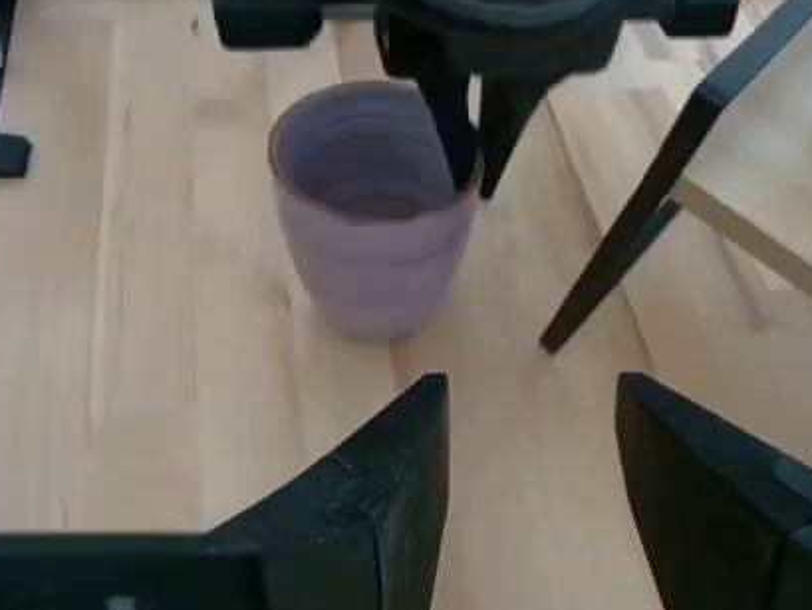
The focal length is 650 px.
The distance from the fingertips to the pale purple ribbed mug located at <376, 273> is 17.6 cm.
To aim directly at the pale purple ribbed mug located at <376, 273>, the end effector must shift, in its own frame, down.
